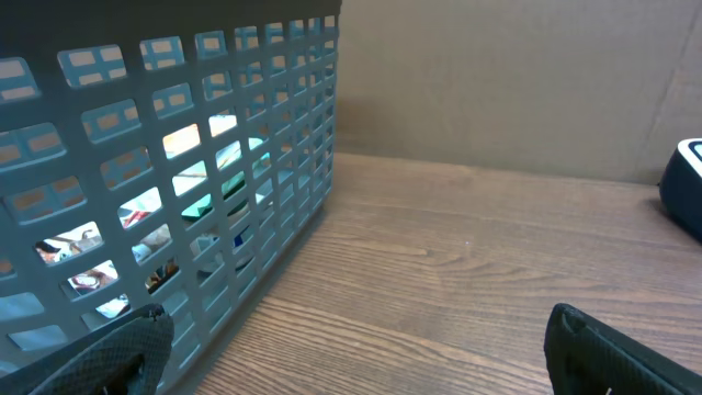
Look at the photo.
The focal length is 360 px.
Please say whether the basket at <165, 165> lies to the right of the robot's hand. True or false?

false

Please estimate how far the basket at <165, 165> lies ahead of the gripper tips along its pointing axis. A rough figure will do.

The basket at <165, 165> is 4 in ahead.

